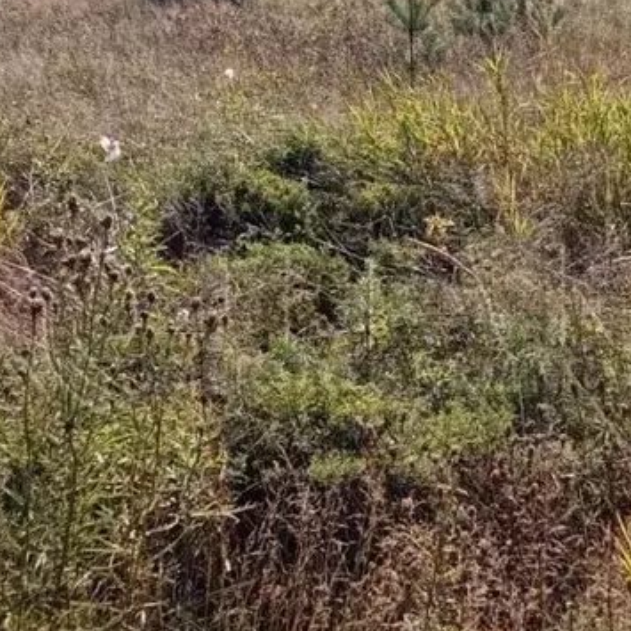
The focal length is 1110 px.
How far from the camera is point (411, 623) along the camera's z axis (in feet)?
7.25

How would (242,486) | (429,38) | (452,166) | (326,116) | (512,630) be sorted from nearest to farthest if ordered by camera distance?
(512,630)
(242,486)
(452,166)
(326,116)
(429,38)

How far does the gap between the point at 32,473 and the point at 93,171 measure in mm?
2970

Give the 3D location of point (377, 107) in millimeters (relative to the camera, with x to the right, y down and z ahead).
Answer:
(320, -1058, 5659)

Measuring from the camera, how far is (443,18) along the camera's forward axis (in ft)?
25.5

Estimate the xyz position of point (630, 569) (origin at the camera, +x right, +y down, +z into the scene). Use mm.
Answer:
(664, 537, 2289)

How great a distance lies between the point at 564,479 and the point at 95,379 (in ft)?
3.90

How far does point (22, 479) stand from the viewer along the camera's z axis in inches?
88.1

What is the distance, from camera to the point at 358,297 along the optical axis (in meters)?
3.72

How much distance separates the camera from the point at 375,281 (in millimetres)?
3764

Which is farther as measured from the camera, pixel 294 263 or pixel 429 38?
pixel 429 38

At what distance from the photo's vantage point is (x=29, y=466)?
2.12 metres

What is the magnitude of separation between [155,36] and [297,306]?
5.18 meters

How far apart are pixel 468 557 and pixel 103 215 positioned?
129 cm

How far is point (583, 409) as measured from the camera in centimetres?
296

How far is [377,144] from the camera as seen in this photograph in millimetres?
5003

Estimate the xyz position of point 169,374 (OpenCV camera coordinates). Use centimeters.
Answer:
(-37, 15, 285)

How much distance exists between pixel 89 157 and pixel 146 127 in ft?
1.99

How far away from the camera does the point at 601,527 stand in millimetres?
2636

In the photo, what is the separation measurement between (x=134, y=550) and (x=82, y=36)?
6.76 meters

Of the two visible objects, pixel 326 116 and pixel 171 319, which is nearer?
pixel 171 319

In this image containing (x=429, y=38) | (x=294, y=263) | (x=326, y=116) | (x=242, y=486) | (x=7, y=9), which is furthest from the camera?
(x=7, y=9)

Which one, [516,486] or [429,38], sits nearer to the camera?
[516,486]
